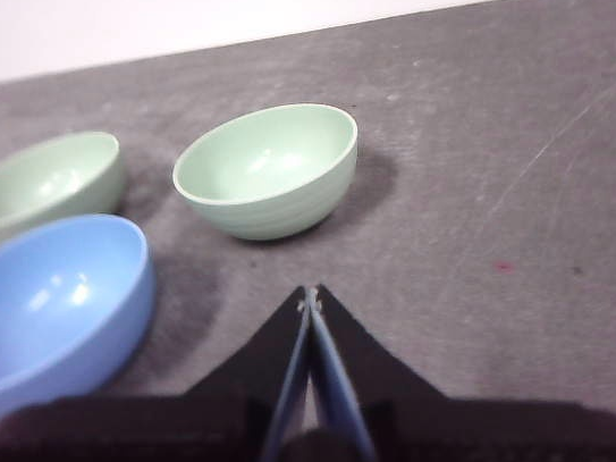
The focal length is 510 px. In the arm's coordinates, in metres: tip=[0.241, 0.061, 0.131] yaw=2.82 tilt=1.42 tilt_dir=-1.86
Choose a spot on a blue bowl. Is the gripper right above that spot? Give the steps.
Blue bowl: pixel (45, 316)
Going straight down, the gripper lands: below the image
Gap right in the image ≈ -0.203 m
Gap up in the image ≈ 0.156 m
Image right, in the arm's axes = (cos(yaw), sin(yaw)) = (cos(2.82), sin(2.82)) = (-0.949, 0.316)
Image up, in the arm's axes = (-sin(yaw), cos(yaw)) = (-0.316, -0.949)
Move = gap right × image right + gap up × image up = -0.203 × (-0.949, 0.316) + 0.156 × (-0.316, -0.949) = (0.143, -0.212) m
Goal = tip + move = (0.241, 0.061) + (0.143, -0.212) = (0.384, -0.151) m
Length of the move = √(0.143² + (-0.212)²) = 0.256 m
Lined up (within 0.02 m)? 0.256 ≥ 0.02, so no
